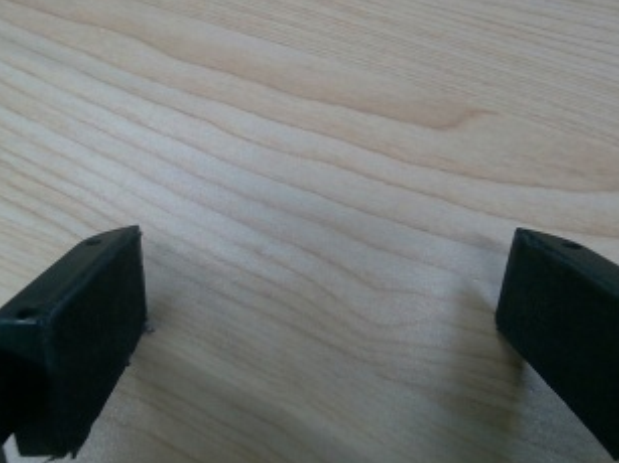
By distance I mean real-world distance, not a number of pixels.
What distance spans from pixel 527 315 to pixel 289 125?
0.258 feet

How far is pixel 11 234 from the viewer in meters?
0.107

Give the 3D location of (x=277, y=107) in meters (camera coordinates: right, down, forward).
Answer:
(-0.010, -0.037, 0.131)

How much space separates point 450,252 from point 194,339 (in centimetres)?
6.5

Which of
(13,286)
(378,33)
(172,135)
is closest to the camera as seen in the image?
(13,286)

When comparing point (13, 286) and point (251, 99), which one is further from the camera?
point (251, 99)

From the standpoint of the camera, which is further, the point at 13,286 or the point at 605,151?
the point at 605,151

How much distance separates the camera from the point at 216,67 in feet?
0.451

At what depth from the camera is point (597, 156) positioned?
0.419ft

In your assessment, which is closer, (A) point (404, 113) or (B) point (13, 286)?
(B) point (13, 286)

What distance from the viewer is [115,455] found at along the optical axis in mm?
86

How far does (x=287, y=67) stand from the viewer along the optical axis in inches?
5.46

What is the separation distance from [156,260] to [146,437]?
40 millimetres

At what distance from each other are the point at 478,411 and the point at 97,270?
8.1cm

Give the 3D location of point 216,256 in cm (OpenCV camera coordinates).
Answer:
(-2.3, 0.6, 10.7)

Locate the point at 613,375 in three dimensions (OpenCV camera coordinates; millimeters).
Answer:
(44, 21, 67)

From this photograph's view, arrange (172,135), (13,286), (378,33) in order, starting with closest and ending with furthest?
(13,286) < (172,135) < (378,33)

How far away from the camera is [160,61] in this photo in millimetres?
138

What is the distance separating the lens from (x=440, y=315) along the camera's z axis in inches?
4.09

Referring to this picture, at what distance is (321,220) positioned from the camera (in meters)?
0.114

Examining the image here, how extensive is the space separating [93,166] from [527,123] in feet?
0.410

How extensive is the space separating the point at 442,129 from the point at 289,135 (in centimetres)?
4.4

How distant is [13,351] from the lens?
2.25 inches
